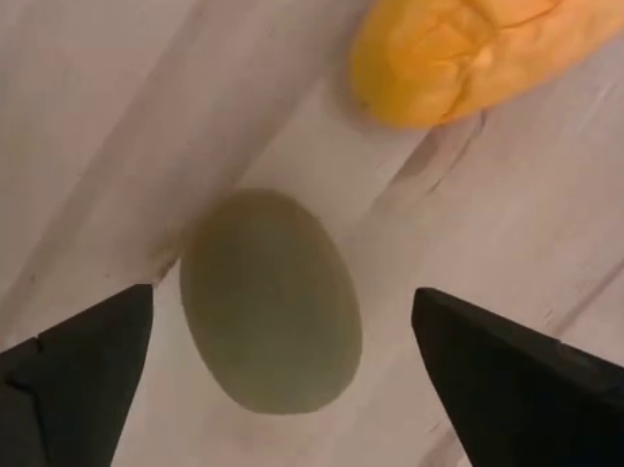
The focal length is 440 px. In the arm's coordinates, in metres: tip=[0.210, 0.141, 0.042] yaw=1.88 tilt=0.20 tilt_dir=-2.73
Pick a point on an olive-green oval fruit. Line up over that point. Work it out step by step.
Olive-green oval fruit: at (270, 302)
Going straight down, the gripper lands at: (287, 283)
Error right in the picture ≈ -0.005 m
Error up in the picture ≈ -0.005 m
Picture right, in the arm's axes = (cos(yaw), sin(yaw)) = (cos(1.88), sin(1.88)) = (-0.304, 0.953)
Picture up, in the arm's axes = (-sin(yaw), cos(yaw)) = (-0.953, -0.304)
Move = error right × picture right + error up × picture up = -0.005 × (-0.304, 0.953) + (-0.005) × (-0.953, -0.304) = (0.006, -0.003) m
Goal = tip + move = (0.210, 0.141) + (0.006, -0.003) = (0.216, 0.138) m
Length of the move = √(0.006² + (-0.003)²) = 0.007 m
Already lined up (within 0.02 m)? 0.007 < 0.02, so yes
